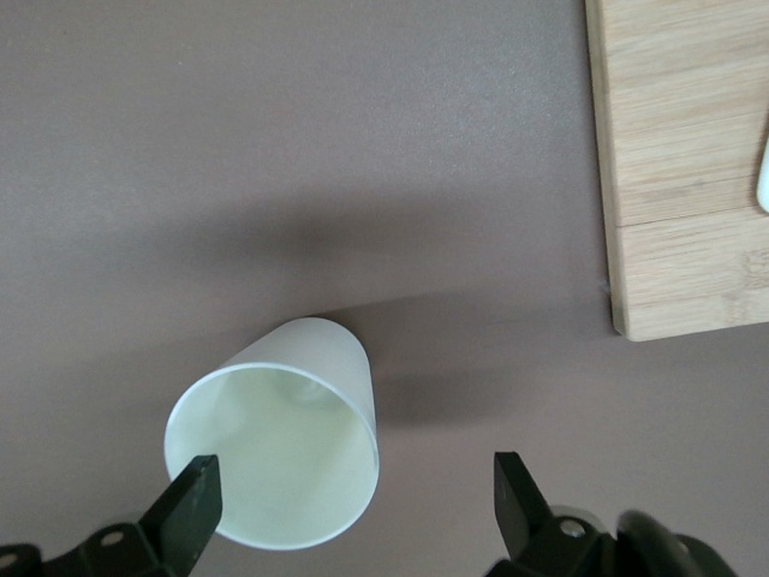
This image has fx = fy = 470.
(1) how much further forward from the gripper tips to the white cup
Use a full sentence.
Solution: Looking down the gripper's axis, the fingertips are behind the white cup by 6.6 centimetres.
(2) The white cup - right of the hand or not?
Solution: No
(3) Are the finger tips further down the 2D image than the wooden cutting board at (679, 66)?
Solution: Yes.
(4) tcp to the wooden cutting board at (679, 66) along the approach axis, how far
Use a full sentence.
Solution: The fingertips would draw level with the wooden cutting board after a forward move of 3.7 centimetres.
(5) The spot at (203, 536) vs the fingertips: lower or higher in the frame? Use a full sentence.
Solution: The spot at (203, 536) is lower in the frame.
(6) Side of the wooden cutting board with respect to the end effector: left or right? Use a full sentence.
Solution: The lateral correction needed for the wooden cutting board is to the right.
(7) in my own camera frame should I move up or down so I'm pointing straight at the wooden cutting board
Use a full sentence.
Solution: To aim directly at the wooden cutting board, the end effector must shift, in its own camera frame, up.
